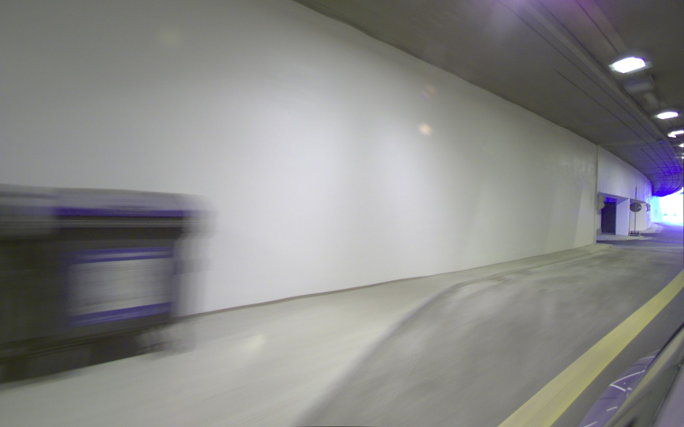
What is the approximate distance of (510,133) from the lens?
32.1ft

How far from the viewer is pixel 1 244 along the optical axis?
2.58 metres

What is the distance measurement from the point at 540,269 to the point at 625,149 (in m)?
13.2

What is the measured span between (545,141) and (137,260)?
12185 mm

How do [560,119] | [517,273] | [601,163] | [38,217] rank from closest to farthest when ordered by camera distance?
[38,217] → [517,273] → [560,119] → [601,163]

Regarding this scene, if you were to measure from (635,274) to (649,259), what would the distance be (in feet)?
12.6

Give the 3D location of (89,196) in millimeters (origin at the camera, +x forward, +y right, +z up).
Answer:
(2935, -2060, 102)

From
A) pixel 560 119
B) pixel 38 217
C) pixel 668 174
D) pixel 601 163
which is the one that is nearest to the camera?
pixel 38 217

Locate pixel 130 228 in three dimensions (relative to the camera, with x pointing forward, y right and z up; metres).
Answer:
(2.99, -1.75, -0.15)

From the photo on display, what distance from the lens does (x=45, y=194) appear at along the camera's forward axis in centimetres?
275

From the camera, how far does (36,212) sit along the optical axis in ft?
8.54

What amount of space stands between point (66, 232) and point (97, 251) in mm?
254

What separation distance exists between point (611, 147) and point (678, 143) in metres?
2.30

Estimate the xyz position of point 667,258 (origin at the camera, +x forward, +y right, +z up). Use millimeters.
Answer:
(11411, 10647, -1534)

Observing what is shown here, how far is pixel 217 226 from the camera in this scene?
181 inches

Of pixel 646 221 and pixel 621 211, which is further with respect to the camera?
pixel 646 221

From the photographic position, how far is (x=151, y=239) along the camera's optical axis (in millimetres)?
3104

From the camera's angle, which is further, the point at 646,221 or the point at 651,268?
the point at 646,221

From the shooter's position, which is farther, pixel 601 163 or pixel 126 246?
pixel 601 163

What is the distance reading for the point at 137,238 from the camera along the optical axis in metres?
2.99

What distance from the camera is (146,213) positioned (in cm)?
307

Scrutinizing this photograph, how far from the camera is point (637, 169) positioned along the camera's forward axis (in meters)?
22.8

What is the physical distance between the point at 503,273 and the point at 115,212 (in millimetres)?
7997
